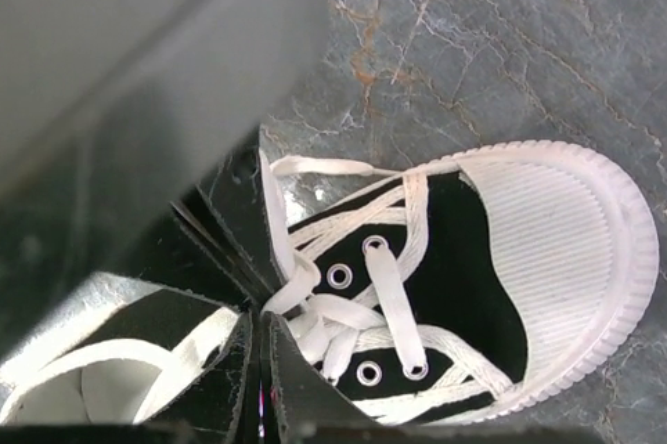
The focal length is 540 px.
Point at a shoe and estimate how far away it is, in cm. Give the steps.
Location: (458, 291)
Edges: (275, 295), (656, 272)
Size in pixels = √((656 − 275)² + (295 − 272)²) = 382 px
Actual size ≈ 12.2 cm
Distance from the camera = focal length × actual size / size in pixels = 540 × 12.2 / 382 = 17.2 cm
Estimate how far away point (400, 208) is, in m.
0.186
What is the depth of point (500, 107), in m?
0.217
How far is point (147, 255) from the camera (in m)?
0.110
